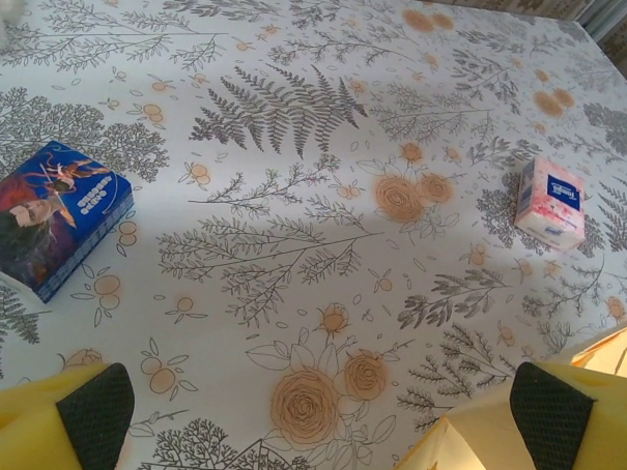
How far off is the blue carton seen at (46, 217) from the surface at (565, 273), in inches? 14.9 inches
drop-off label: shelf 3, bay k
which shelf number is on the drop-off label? it should go on shelf 3.
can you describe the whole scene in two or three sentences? a light tablecloth printed with grey ferns, leafy sprigs and orange flowers covers the surface. a blue illustrated package sits on the left and a small pink and white pack is on the right. two gripper fingers with yellow and dark parts poke in at the bottom, with something yellowish in the lower right corner.
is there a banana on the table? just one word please no
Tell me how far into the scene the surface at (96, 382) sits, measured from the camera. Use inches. 3.2 inches
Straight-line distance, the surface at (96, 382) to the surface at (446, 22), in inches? 21.2 inches
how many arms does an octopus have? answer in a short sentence an octopus has eight arms.
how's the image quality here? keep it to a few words a bit soft and grainy
